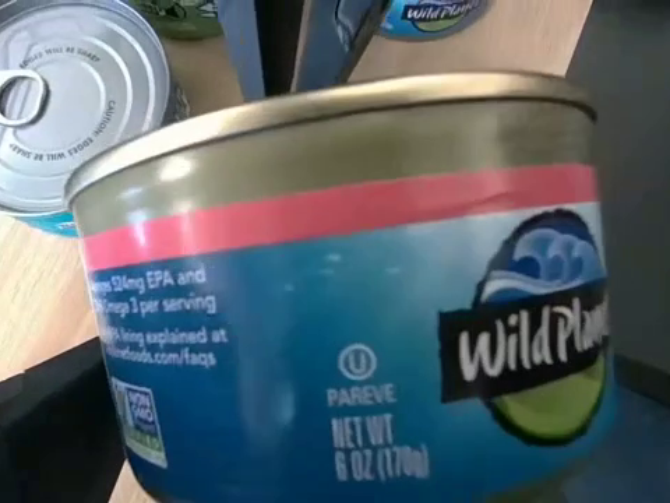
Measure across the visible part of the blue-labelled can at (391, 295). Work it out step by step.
Actual size ≈ 7.4 cm
Edges: (98, 322), (605, 276)
Size in pixels = √((605 − 98)² + (322 − 276)²) = 509 px
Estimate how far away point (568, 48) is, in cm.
17.8
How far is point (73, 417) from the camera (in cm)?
7.2
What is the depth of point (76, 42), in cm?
15.7
